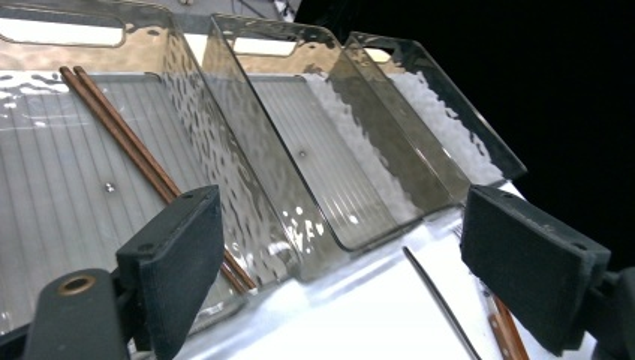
what's the real distance the spot at (535, 143) to the spot at (390, 285)
In centimeters, please. Roughly is fine.
=> 100 centimetres
Tell me the distance from the camera to the spot at (390, 285). In centimeters, please. Roughly is fine.
=> 32 centimetres
Depth estimate for the spot at (535, 143), please. In centimeters, please. Roughly is fine.
=> 105 centimetres
Please identify which of the spot at (39, 87) and the spot at (282, 83) is nearest the camera.
=> The spot at (39, 87)
Which is at less depth: the spot at (223, 77) or the spot at (529, 81)?
=> The spot at (223, 77)
depth from camera for the spot at (312, 260)
In centimeters, please. Roughly is fine.
=> 25 centimetres
